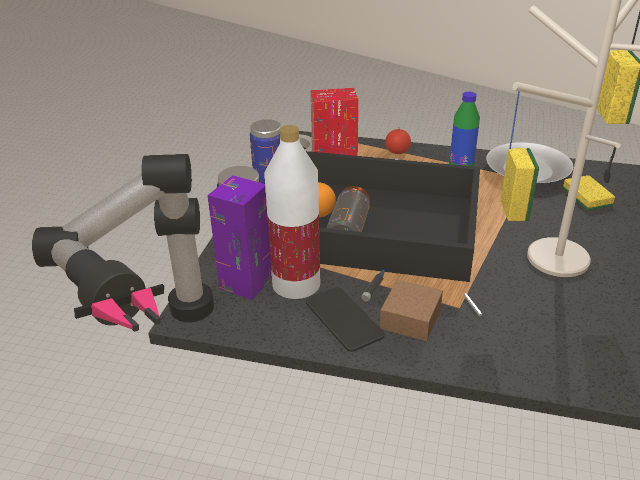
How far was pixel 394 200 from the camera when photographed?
1497 millimetres

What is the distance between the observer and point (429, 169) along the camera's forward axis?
4.854 ft

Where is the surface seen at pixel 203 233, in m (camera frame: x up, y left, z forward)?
(0.026, 0.466, 2.783)

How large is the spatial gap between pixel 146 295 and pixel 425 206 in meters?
0.737

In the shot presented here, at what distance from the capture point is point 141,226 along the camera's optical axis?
2832 mm

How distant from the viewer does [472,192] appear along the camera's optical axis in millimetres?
1381

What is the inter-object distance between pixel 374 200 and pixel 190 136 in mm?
2178

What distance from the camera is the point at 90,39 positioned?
4.705 m

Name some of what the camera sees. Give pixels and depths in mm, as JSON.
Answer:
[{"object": "jar", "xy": [264, 144], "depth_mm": 1507}, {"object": "sponge", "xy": [519, 184], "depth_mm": 1108}]

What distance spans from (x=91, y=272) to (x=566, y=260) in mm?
852

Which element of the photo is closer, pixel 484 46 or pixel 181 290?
pixel 181 290

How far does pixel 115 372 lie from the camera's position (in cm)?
216.5

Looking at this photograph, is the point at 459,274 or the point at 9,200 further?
the point at 9,200

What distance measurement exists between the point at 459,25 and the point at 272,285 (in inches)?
118.85

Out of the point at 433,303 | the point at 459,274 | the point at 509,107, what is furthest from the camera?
the point at 509,107

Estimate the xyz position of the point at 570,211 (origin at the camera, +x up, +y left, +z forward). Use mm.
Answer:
(51, -450, 1250)

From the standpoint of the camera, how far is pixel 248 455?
6.237ft

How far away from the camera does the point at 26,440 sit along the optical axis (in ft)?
6.414
